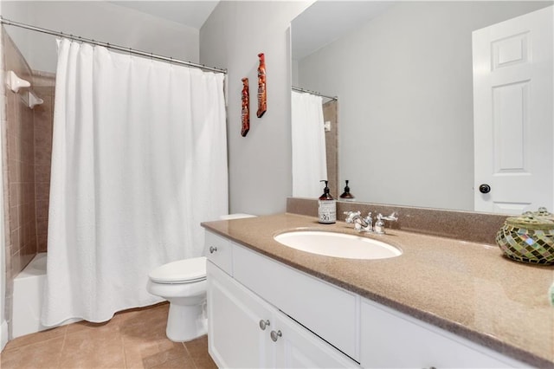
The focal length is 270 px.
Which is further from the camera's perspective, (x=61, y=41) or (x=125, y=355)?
(x=61, y=41)

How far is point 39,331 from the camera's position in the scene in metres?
1.77

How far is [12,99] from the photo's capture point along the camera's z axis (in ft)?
5.92

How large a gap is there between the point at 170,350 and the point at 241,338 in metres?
0.84

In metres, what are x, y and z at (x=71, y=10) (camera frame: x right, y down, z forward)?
(-1.85, -1.56, 2.41)

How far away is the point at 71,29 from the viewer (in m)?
2.41

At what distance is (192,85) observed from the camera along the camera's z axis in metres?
2.26

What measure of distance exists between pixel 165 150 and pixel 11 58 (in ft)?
3.64

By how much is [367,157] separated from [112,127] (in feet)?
5.90

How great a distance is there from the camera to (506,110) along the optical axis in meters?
0.78

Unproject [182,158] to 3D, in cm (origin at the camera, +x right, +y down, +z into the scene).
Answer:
(-78, -22, 221)

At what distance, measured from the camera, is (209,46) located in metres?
2.76

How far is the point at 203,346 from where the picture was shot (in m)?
1.63

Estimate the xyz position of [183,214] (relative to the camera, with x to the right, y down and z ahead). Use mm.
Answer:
(-769, 244, 2188)

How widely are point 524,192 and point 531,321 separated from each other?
1.75 feet

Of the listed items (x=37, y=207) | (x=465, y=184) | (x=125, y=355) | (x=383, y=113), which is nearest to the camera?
(x=465, y=184)

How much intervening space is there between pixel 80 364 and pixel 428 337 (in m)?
1.84

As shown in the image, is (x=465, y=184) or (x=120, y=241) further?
(x=120, y=241)

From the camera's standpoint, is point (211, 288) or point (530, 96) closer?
point (530, 96)

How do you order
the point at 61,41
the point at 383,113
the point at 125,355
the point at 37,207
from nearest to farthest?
1. the point at 383,113
2. the point at 125,355
3. the point at 61,41
4. the point at 37,207

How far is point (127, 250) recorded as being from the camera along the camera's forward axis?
6.53ft

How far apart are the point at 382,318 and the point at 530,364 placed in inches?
8.7

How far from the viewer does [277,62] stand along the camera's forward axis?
171 cm
